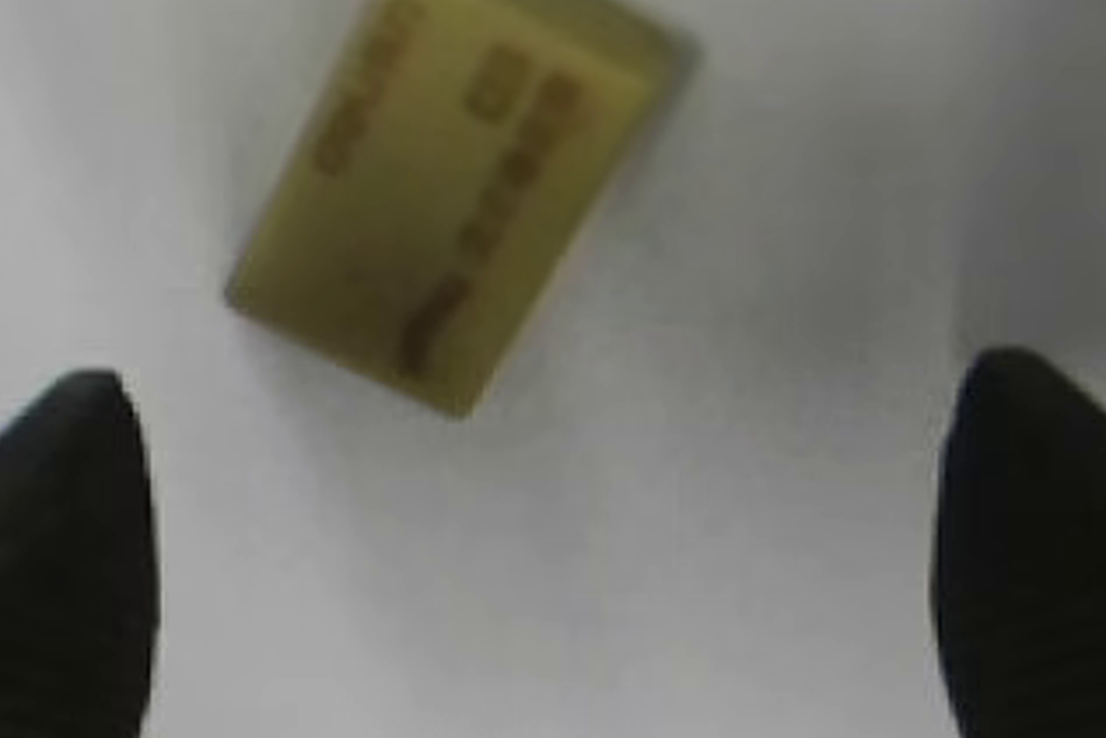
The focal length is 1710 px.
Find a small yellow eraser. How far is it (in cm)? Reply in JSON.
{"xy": [460, 152], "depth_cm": 11.8}
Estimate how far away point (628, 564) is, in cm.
13.3
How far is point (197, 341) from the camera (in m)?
0.13
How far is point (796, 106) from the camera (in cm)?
11.8
